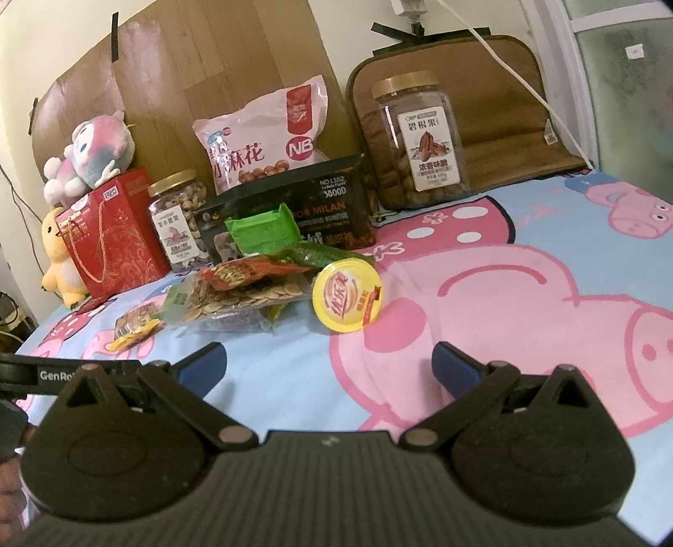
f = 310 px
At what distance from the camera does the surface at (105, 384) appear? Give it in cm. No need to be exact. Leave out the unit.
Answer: 6
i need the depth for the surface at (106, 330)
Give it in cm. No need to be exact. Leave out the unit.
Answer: 33
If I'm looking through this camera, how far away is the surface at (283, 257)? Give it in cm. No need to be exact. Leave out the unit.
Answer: 24
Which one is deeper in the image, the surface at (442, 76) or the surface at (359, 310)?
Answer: surface at (442, 76)
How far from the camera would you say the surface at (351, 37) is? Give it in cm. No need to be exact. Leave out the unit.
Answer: 42
